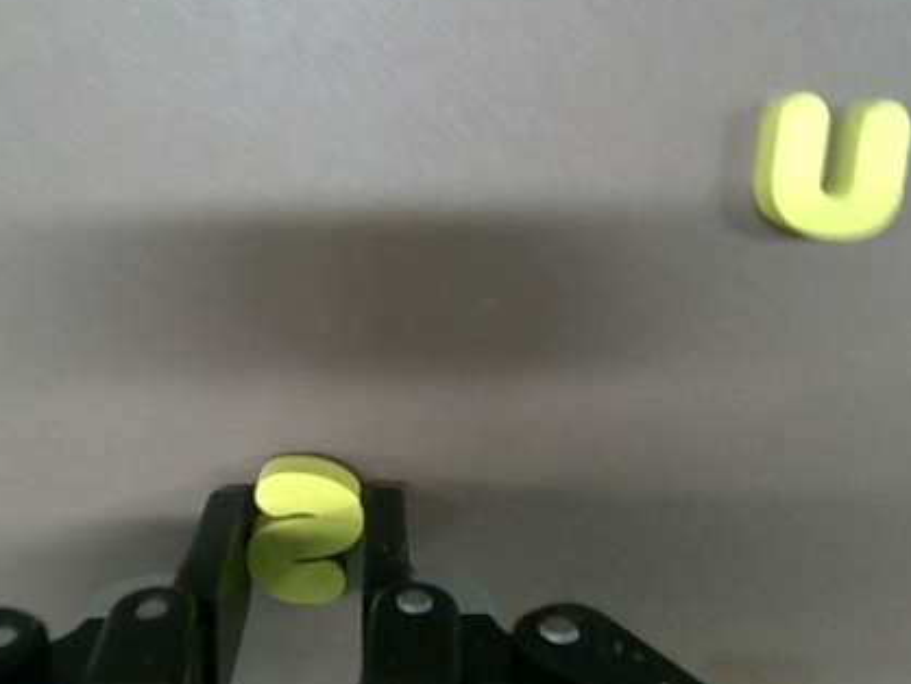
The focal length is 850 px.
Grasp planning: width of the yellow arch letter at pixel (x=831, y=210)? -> It measures about 26 mm.
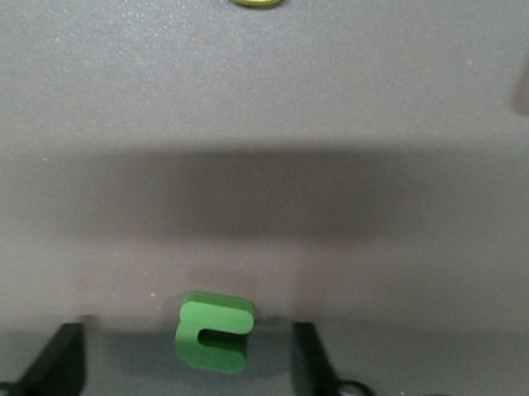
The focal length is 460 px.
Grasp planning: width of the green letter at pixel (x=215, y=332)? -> It measures about 25 mm.
